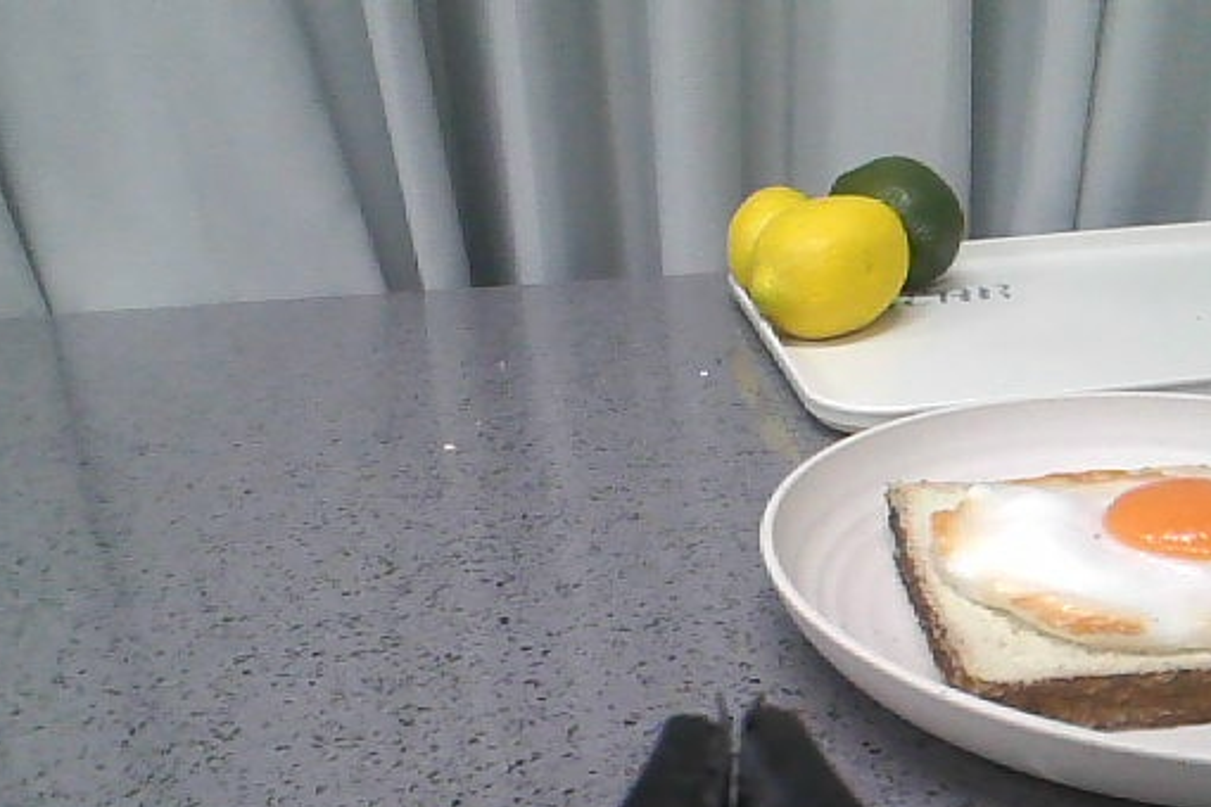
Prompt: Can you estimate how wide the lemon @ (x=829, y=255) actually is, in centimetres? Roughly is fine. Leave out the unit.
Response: 8

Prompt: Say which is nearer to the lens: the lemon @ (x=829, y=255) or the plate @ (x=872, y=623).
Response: plate

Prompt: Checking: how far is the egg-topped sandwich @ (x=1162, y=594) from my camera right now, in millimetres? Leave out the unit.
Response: 261

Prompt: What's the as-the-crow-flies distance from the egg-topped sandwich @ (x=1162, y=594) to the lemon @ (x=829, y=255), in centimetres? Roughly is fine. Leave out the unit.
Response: 29

